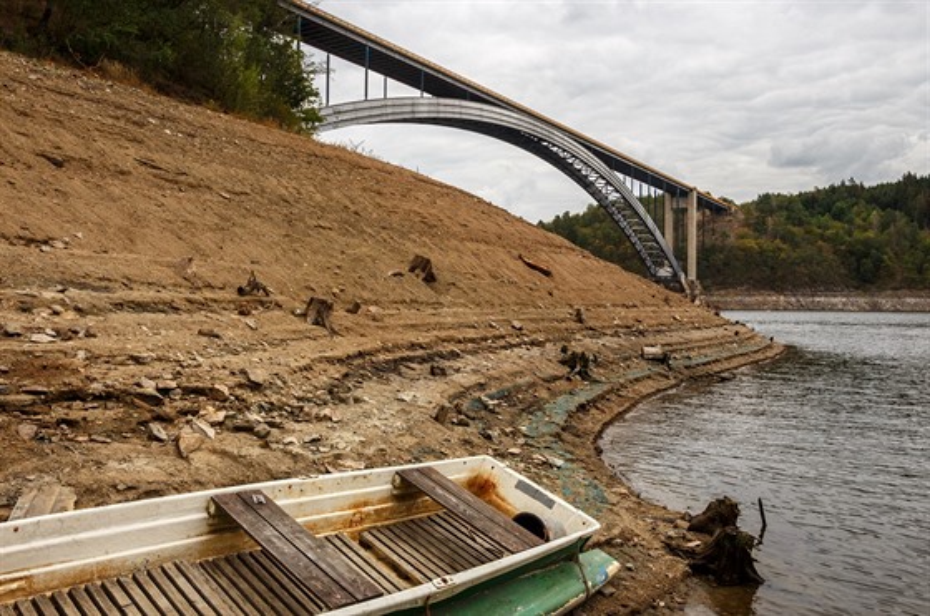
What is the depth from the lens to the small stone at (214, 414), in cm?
830.5
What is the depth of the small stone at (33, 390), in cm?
741.4
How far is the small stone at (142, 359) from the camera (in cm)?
907.0
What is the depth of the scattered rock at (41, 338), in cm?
868.0
